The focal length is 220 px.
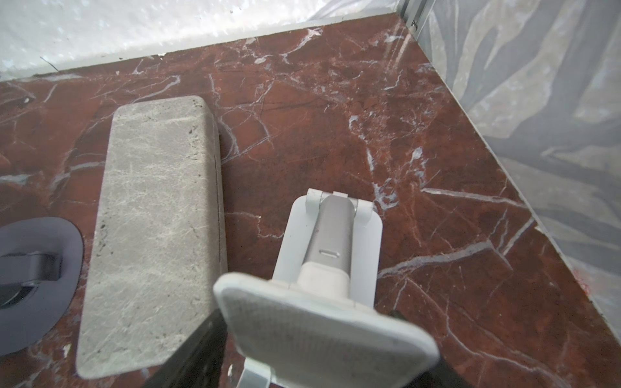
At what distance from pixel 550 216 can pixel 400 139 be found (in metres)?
0.169

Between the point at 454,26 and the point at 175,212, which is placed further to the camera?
the point at 454,26

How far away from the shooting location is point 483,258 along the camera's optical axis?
0.528 ft

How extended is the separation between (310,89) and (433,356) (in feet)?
0.693

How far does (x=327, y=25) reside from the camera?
0.828ft

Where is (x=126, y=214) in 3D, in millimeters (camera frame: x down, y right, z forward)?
(11, -106, 131)

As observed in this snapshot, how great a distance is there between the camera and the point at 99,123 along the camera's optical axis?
19.6cm

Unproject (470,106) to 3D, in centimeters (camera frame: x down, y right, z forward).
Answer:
(-10.2, 20.5, 26.6)

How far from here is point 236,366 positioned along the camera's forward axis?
0.134 meters

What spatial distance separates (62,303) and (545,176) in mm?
407

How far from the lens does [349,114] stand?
0.206m

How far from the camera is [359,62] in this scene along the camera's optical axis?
231 mm

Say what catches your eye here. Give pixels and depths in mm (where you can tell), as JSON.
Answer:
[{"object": "grey block", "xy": [151, 235], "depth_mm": 127}, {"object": "bare white stand", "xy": [331, 241]}]

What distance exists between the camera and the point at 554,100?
192mm

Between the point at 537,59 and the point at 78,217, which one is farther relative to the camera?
the point at 537,59

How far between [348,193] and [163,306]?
13.8cm

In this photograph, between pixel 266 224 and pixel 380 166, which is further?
pixel 380 166

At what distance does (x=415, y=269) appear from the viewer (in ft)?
0.514
